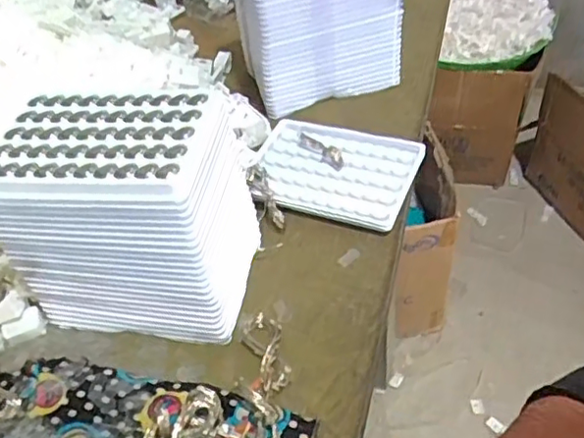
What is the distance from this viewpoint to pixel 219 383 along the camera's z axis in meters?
0.370

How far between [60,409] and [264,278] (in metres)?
0.152

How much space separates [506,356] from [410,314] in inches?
7.95

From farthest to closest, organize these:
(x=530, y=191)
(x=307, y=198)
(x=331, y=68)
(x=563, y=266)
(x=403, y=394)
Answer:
1. (x=530, y=191)
2. (x=563, y=266)
3. (x=403, y=394)
4. (x=331, y=68)
5. (x=307, y=198)

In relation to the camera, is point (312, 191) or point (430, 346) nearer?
point (312, 191)

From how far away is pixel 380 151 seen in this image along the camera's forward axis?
0.491 meters

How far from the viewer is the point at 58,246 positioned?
360 mm

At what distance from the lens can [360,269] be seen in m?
0.425

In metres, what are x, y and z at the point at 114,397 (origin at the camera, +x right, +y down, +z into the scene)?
(-0.107, 0.107, 0.368)

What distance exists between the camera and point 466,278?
125.9 centimetres

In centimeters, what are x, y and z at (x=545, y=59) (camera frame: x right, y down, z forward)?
(52.3, -32.9, 125.2)

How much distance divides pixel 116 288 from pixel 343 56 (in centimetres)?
29.4

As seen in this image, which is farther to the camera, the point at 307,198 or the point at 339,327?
the point at 307,198

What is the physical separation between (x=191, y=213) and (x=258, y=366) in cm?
11.1

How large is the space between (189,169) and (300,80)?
9.75 inches

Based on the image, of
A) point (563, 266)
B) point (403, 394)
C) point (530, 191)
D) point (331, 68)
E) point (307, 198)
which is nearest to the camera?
point (307, 198)

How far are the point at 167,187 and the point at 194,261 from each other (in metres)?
0.053

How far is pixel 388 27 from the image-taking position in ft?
1.762

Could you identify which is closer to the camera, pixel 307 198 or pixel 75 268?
pixel 75 268

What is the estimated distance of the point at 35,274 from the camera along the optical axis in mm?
383

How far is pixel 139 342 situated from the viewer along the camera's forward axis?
0.404 metres

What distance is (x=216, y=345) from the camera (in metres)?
0.391

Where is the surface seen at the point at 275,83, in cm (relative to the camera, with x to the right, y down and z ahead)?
(-1.5, -11.9, 53.8)
